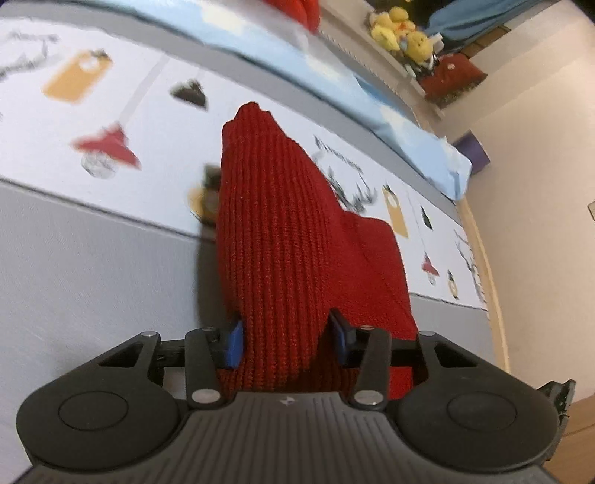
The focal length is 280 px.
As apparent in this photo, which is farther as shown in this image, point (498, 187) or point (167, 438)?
point (498, 187)

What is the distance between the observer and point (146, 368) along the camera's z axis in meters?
0.068

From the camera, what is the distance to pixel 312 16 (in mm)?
537

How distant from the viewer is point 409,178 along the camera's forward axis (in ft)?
2.363

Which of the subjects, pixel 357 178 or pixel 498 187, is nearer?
pixel 357 178

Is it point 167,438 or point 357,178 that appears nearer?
point 167,438

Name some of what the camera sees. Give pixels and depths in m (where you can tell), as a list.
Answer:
- beige wall (539, 185)
- light blue strip (334, 86): 0.626 m
- grey cover (93, 268): 0.191 m
- red knit garment (282, 231): 0.155 m

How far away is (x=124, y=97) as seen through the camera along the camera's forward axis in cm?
26.9

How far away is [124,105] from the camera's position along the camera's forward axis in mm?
266

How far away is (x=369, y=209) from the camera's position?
1.623 feet

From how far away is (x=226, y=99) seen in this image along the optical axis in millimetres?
385

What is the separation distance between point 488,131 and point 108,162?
1704mm

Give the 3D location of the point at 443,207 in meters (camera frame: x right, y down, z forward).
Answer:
(0.520, -0.144, 0.834)

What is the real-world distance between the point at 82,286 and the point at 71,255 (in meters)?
0.029

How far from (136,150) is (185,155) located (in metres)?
0.060

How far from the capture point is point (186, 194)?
278 millimetres

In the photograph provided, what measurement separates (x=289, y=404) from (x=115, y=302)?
197mm

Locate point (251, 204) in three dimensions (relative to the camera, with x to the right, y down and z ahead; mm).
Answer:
(-23, -27, 164)
